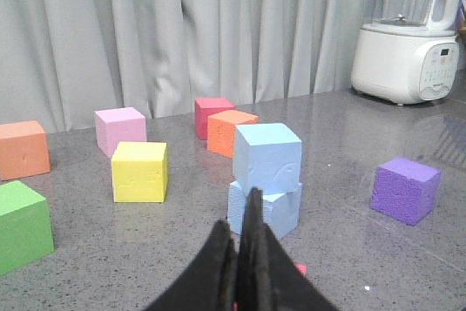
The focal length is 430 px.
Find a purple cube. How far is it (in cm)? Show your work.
Position in the image: (406, 184)
Edge pixels: (375, 180), (435, 200)
Span in the image = sqrt((435 - 375)^2 + (200 - 180)^2) = 63 px
Real span: about 8.3 cm
Depth = focal length * real span / span in the image = 430 * 8.3 / 63 = 56.7 cm
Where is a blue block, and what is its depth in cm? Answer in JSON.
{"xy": [266, 157], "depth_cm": 44.0}
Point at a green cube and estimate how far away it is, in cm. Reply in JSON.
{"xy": [7, 214], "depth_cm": 39.5}
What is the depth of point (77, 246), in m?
0.455
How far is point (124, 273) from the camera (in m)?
0.419
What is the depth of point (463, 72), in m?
1.460
